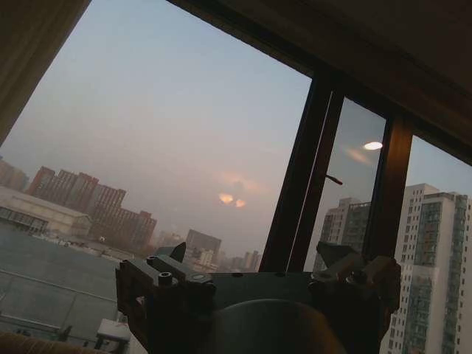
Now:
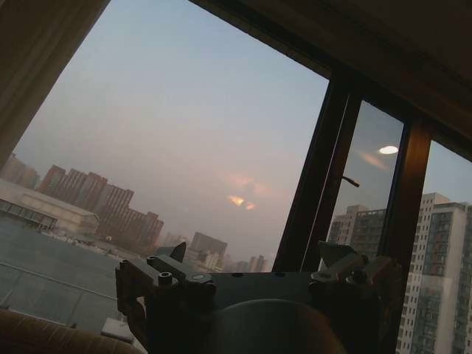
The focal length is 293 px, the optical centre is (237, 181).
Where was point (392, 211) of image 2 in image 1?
[376, 205]
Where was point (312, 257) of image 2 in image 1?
[301, 251]
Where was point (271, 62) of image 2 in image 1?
[257, 62]
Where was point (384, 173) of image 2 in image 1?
[369, 168]
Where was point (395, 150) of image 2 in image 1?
[379, 145]
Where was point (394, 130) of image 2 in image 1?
[376, 126]
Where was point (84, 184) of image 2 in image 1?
[75, 185]
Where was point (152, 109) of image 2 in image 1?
[140, 110]
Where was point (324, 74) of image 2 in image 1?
[307, 73]
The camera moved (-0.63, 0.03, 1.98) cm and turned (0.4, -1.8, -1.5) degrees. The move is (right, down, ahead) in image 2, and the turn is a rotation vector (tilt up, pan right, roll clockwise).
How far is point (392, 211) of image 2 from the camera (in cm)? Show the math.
Same point in image 1: (376, 205)
Lens distortion: small
Without the rotation = (376, 205) rotated by (-0.4, 1.8, 1.5) degrees = (387, 211)
Shift in x = 387 - 392 = -5 px, too small to triangulate
Estimated depth ≈ 99.7 cm
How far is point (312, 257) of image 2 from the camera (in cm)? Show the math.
Same point in image 1: (301, 251)
Lens distortion: small
Without the rotation = (301, 251) rotated by (-0.4, 1.8, 1.5) degrees = (309, 255)
Shift in x = 309 - 312 = -3 px, too small to triangulate
Estimated depth ≈ 92.2 cm
